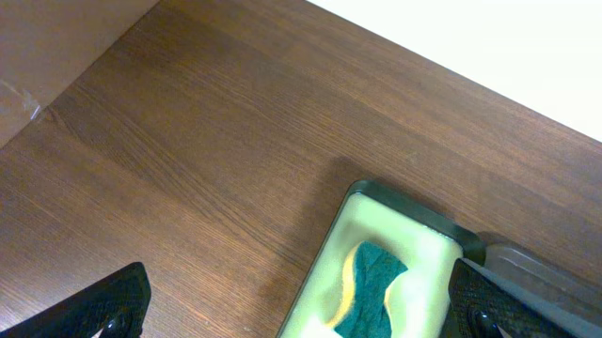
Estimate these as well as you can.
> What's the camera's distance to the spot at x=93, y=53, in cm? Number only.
47.9
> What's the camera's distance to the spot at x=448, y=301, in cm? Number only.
38.6
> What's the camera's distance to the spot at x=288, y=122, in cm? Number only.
47.2
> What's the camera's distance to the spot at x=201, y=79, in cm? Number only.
49.0
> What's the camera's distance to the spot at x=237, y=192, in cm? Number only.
42.5
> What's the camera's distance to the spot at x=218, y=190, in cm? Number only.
42.4
